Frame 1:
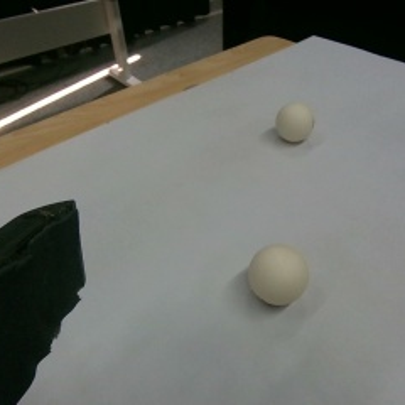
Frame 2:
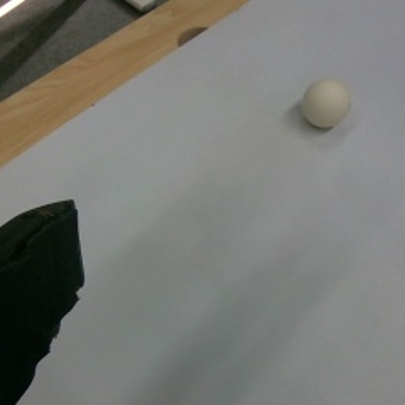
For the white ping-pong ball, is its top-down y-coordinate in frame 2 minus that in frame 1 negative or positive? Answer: Negative.
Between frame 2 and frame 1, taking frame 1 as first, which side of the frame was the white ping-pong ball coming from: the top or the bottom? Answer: The bottom.
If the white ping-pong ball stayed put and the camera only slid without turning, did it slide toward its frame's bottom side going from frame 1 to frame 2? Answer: Yes.
